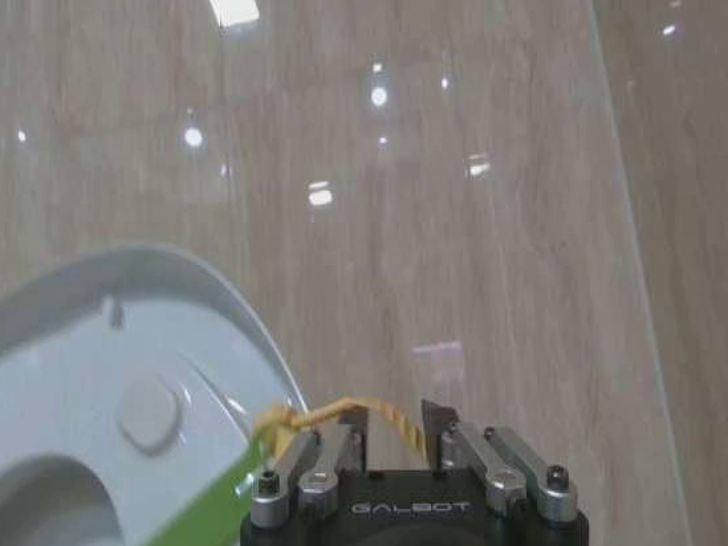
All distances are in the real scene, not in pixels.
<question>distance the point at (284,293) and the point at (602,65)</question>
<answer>45.4 cm</answer>
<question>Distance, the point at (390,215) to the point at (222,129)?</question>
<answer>24.3 cm</answer>
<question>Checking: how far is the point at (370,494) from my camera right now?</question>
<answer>13.0 cm</answer>
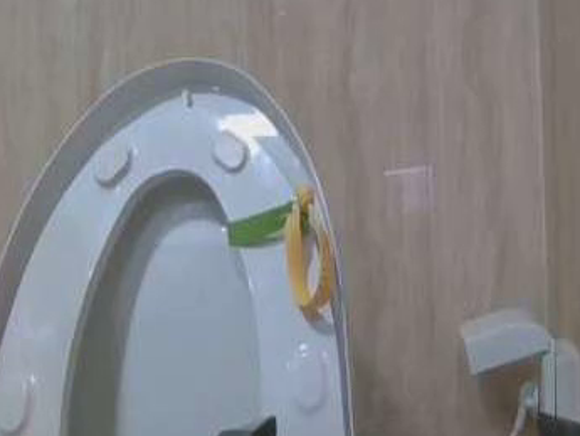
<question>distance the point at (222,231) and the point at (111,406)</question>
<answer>19.1 cm</answer>
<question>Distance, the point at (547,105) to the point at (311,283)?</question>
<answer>50.4 cm</answer>
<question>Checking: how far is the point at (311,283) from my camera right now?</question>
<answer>52.7 cm</answer>
